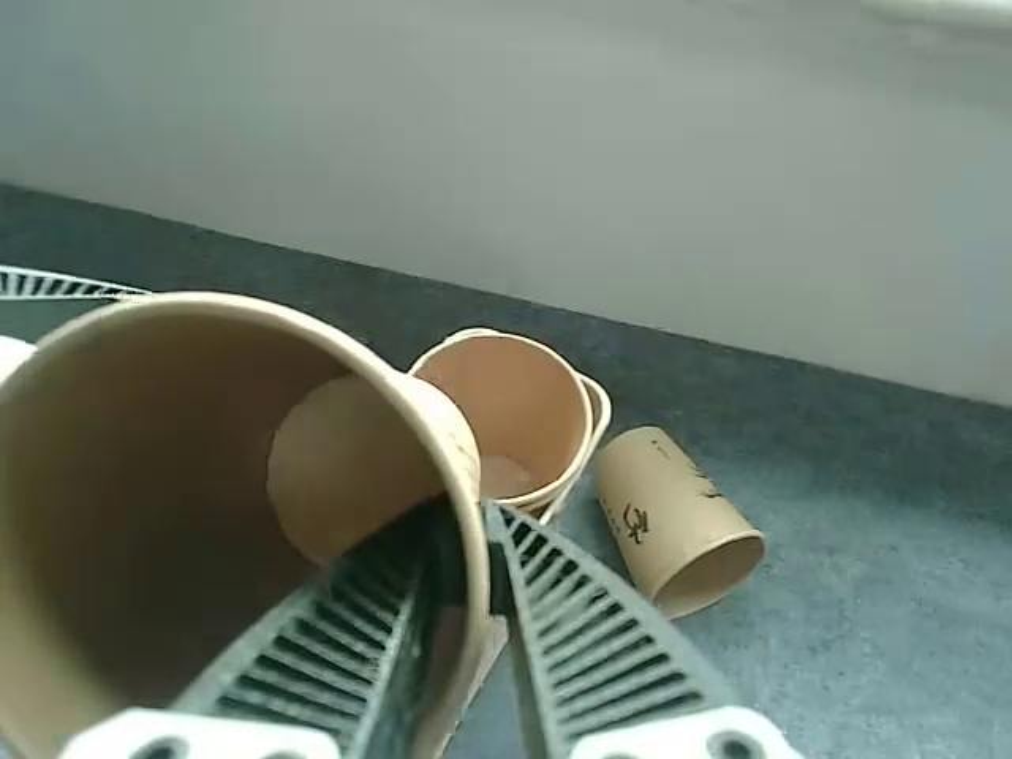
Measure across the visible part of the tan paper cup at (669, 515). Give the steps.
Real size ≈ 6.3 cm
Edges: (624, 559), (708, 480)
Size in the image = √((708 − 624)² + (559 − 480)²) = 115 px
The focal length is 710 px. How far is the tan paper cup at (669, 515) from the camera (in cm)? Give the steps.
Depth = focal length × real size / size in the image = 710 × 6.3 / 115 = 38.9 cm
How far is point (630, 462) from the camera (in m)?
0.407
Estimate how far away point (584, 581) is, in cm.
10.4
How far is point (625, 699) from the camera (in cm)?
8.4
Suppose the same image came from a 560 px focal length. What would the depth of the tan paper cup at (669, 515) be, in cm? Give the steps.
Depth = focal length × real size / size in the image = 560 × 6.3 / 115 = 30.7 cm
